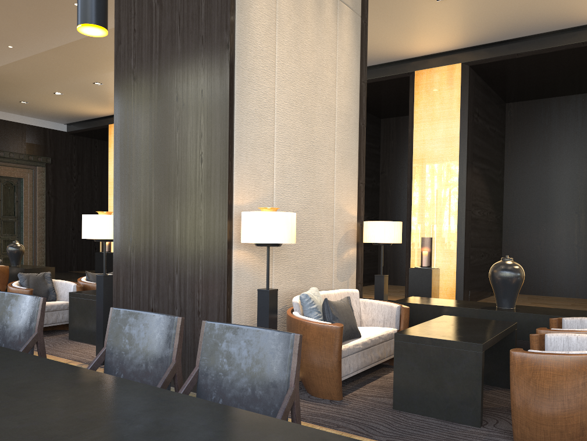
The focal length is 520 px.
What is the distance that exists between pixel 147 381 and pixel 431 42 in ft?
26.3

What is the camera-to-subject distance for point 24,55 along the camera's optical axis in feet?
29.5

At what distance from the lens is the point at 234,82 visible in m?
3.71

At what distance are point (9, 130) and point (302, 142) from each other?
12.6 meters

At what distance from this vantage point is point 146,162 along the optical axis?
408 cm

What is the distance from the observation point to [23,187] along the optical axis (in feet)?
47.4

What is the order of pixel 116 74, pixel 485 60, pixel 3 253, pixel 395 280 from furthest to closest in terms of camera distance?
pixel 3 253, pixel 395 280, pixel 485 60, pixel 116 74

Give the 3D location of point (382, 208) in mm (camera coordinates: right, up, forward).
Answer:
(2222, 300, 12901)

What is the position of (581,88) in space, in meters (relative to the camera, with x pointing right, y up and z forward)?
(5.59, 2.55, 10.17)

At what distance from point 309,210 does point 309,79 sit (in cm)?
113

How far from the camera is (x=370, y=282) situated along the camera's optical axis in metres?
12.5

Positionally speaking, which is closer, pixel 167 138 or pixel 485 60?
pixel 167 138

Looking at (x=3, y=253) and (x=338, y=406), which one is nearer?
(x=338, y=406)

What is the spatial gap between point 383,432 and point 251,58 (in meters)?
2.73

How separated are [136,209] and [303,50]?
6.31ft

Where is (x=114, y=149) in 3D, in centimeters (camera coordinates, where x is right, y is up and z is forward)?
(-149, 59, 431)

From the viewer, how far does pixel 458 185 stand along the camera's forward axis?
8943mm

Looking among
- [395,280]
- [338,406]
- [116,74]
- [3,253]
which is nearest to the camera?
[338,406]

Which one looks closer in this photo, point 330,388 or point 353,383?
point 330,388

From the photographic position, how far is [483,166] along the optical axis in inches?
389

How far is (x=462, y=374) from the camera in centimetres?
316

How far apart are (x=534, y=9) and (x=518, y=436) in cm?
655

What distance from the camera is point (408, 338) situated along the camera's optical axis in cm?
337
